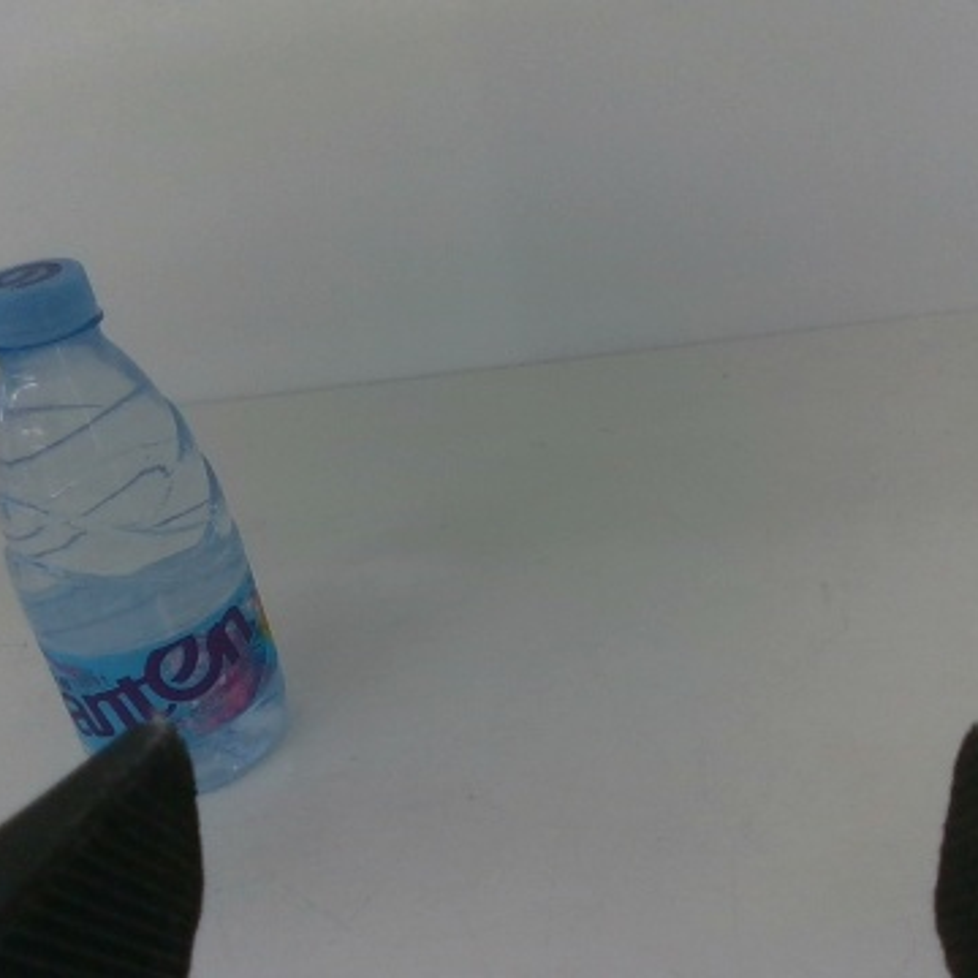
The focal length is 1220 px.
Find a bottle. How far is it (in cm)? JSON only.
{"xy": [129, 531], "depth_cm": 34.0}
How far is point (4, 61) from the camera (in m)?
0.573
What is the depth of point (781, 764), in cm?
35.6
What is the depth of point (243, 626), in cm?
37.1
